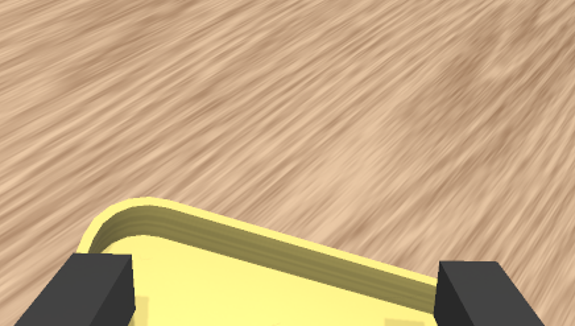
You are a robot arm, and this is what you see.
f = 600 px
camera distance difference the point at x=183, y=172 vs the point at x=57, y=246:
2.4cm.
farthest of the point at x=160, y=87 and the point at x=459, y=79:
The point at x=459, y=79.
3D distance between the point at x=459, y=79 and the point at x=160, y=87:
11.5cm.
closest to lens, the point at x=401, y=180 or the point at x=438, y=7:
The point at x=401, y=180.
